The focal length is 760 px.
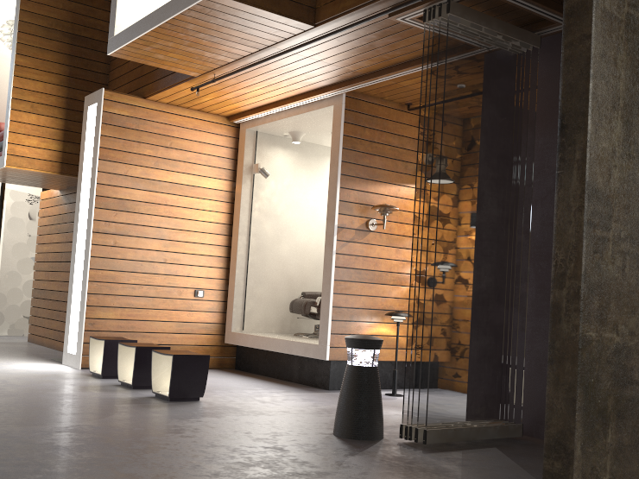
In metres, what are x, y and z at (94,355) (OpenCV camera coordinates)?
(-2.30, 1.18, 7.74)

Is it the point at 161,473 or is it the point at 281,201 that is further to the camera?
the point at 281,201

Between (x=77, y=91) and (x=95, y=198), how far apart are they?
6.08 feet

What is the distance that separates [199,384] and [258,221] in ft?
10.8

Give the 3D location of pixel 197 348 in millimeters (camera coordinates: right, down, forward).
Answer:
(-1446, 1287, 8989)

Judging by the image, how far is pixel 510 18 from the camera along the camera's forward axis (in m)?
5.67

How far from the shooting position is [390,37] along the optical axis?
20.4 feet

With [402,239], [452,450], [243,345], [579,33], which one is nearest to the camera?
[579,33]

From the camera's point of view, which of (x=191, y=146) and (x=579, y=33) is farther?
(x=191, y=146)

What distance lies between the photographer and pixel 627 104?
11.4ft

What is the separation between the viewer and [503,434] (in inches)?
214

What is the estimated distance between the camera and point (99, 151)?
833 cm

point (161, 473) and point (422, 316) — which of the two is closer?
point (161, 473)

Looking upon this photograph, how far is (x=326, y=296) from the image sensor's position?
7654mm

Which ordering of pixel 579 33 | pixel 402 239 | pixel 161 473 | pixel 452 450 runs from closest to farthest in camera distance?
pixel 579 33
pixel 161 473
pixel 452 450
pixel 402 239

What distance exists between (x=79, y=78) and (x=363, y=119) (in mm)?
3804

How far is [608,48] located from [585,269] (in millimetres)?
983

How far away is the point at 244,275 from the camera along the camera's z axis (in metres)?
9.20

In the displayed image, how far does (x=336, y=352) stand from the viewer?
7642 millimetres

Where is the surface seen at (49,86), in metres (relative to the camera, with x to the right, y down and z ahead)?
(-3.27, -1.85, 9.18)

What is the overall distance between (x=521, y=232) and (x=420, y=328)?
3.67ft

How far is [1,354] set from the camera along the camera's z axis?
9.19m

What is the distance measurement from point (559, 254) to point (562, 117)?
602 mm
